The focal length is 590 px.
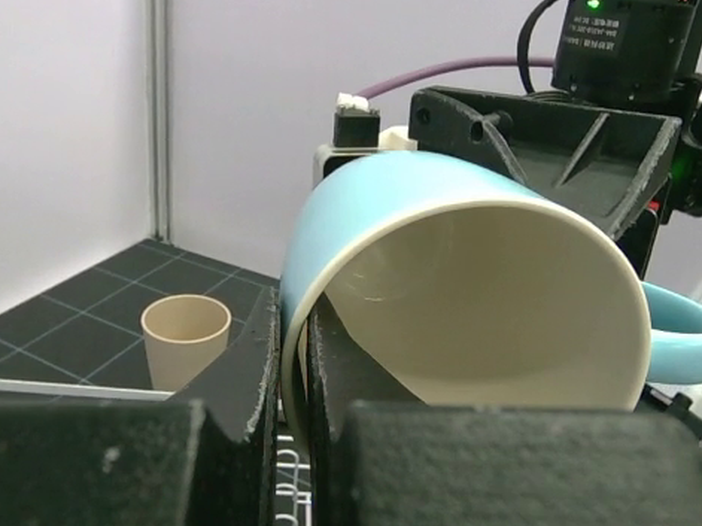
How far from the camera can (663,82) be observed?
0.288m

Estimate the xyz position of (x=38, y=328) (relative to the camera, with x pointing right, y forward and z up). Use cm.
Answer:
(-40.8, 73.6, -8.6)

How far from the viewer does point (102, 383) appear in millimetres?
659

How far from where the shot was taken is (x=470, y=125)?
0.230 meters

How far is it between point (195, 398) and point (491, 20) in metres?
0.756

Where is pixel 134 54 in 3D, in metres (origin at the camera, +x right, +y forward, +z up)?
(-0.345, 0.896, 0.334)

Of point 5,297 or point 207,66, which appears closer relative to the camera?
point 5,297

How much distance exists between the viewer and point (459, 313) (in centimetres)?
18.7

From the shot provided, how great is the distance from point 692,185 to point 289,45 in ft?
2.139

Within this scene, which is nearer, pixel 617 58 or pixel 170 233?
pixel 617 58

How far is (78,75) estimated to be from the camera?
31.40 inches

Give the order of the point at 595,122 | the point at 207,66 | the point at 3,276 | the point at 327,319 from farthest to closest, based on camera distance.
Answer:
1. the point at 207,66
2. the point at 3,276
3. the point at 595,122
4. the point at 327,319

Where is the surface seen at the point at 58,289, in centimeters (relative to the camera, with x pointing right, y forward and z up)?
(-42.8, 82.8, -4.0)

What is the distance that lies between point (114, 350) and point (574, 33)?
63.0 centimetres

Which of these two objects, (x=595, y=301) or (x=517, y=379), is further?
(x=517, y=379)

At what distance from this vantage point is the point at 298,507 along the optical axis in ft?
1.771

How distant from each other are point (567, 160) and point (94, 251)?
852mm

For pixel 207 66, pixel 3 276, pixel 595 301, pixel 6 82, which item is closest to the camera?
pixel 595 301

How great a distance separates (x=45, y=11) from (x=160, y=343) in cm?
49.5

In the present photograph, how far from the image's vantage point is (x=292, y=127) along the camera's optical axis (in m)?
0.895

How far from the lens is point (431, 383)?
17.8 centimetres

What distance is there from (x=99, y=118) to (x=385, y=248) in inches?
31.53

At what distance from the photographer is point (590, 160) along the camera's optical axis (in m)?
0.218
